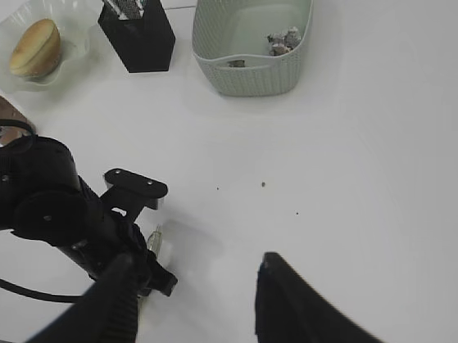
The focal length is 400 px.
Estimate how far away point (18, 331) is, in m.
0.53
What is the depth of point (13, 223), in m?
0.30
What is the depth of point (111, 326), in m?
0.09
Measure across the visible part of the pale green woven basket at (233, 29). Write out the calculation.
Actual size ≈ 14.9 cm
Edge pixels: (192, 48), (306, 48)
Size in the image = 306 - 192 = 114 px
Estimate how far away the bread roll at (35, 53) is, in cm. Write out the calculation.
Actual size ≈ 9.2 cm
Edge pixels: (35, 23), (35, 76)
Size in the image = 76 - 23 = 53 px
Distance from the camera = focal length * actual size / size in the image = 400 * 9.2 / 53 = 69.4 cm
